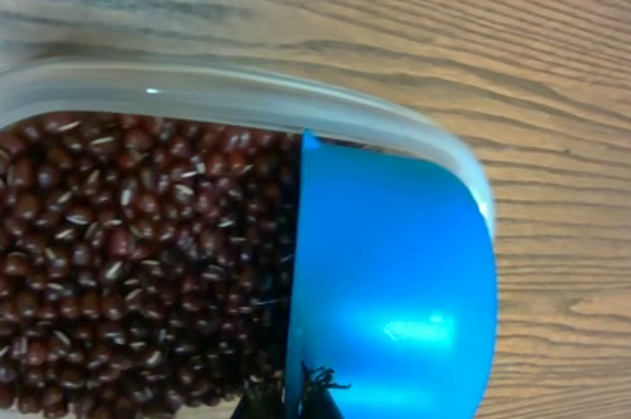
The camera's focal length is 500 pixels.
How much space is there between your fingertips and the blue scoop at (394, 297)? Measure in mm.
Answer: approx. 30 millimeters
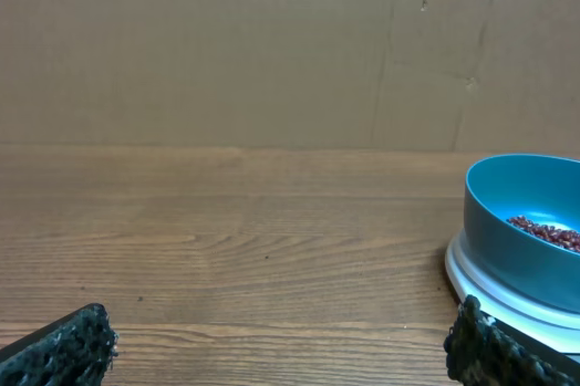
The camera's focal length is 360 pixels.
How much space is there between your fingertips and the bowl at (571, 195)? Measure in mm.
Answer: approx. 376 millimeters
